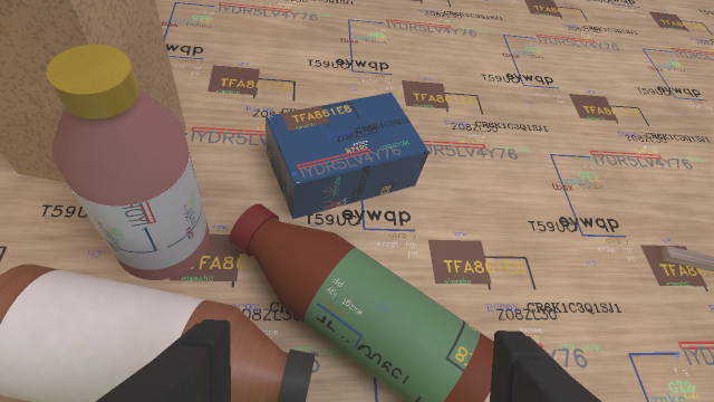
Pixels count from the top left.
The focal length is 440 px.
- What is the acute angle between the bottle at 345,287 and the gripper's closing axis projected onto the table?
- Roughly 32°.
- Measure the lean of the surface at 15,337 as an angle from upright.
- Roughly 68°.
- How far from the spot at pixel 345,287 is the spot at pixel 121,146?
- Roughly 12.4 cm.
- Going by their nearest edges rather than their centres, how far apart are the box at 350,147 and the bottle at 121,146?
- Roughly 5.5 cm.
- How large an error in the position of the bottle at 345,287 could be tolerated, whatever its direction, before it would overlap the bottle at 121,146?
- Roughly 1.9 cm.
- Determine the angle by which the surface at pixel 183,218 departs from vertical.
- Roughly 0°.
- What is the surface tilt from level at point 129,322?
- Roughly 8°.
